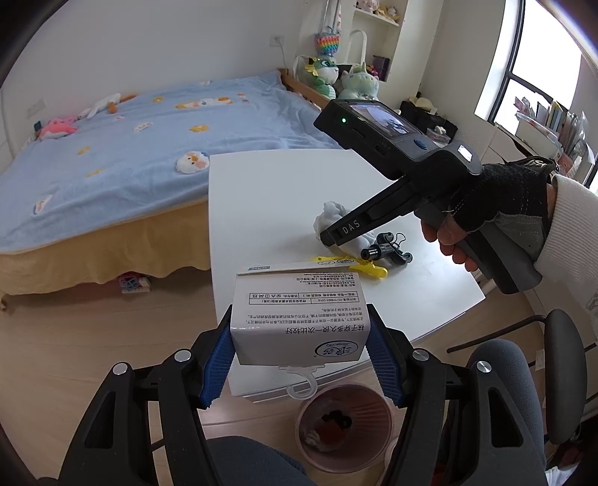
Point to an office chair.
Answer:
(566, 377)

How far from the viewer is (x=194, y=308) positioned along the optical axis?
2.233 feet

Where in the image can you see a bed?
(112, 150)

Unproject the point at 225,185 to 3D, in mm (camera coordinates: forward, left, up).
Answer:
(322, 115, 101)

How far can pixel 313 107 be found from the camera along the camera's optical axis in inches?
28.26

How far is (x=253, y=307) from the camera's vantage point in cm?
10.3

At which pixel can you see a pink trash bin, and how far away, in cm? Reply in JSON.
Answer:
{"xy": [346, 426], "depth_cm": 48.3}

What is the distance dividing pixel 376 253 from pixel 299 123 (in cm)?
61.4

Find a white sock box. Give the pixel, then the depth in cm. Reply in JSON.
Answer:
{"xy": [299, 317], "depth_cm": 10.1}

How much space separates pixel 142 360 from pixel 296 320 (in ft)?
2.38

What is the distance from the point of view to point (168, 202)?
424 millimetres

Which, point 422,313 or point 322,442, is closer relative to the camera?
point 422,313

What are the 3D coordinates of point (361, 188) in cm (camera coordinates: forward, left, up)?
(36.4, -9.9, 10.7)

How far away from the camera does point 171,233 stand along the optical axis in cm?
48.2

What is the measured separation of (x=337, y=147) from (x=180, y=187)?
1.242ft

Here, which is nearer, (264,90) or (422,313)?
(422,313)

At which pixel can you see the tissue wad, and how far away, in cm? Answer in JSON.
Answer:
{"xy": [331, 214], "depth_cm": 25.2}

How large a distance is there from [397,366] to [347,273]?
0.06 m

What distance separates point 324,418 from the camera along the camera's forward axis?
501 mm

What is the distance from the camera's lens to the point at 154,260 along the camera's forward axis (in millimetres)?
518

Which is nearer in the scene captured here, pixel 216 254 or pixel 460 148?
pixel 460 148

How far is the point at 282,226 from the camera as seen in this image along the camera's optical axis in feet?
0.93
